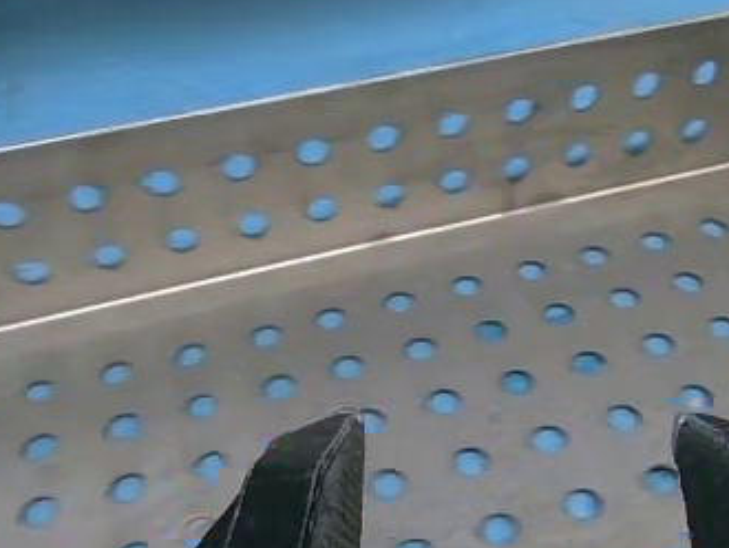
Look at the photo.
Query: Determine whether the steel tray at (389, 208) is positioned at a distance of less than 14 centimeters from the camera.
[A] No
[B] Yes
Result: [A] No
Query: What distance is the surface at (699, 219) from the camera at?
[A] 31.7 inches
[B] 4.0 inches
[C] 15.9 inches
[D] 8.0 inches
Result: [D] 8.0 inches
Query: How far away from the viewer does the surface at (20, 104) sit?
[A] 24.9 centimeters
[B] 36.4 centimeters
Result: [A] 24.9 centimeters
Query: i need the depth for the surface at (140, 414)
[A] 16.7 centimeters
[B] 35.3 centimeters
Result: [A] 16.7 centimeters
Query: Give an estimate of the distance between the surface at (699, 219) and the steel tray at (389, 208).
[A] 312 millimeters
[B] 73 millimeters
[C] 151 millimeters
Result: [B] 73 millimeters
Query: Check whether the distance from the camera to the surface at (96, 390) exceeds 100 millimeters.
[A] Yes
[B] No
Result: [A] Yes
